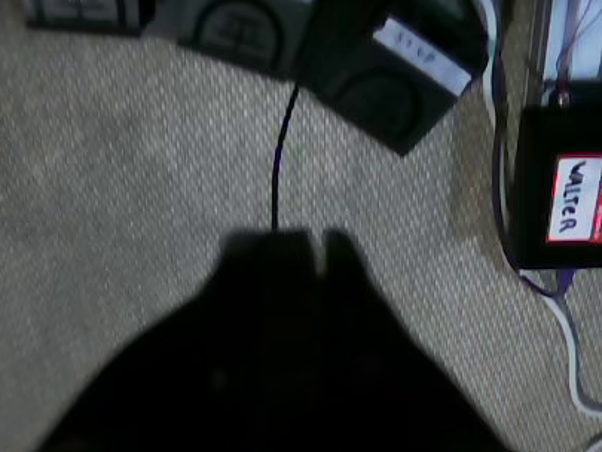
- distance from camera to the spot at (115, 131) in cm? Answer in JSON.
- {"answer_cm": 72.6}
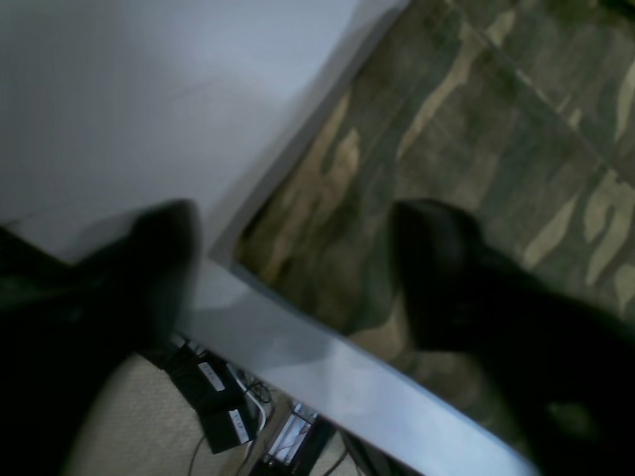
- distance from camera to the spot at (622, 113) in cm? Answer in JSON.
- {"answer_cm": 16.8}
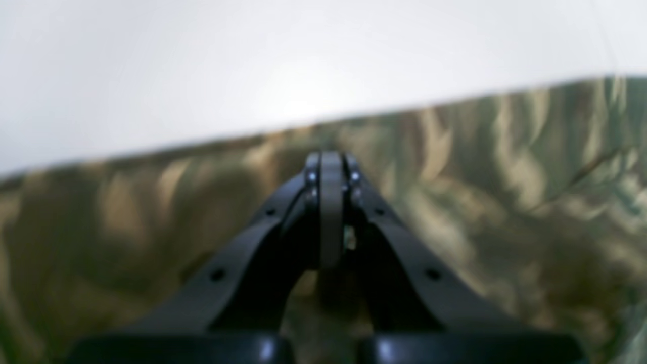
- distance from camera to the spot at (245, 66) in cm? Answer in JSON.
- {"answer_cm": 15.0}
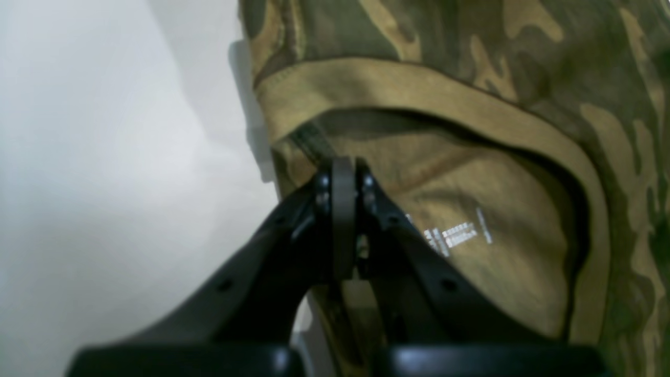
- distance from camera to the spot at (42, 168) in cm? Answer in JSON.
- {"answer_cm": 12.1}
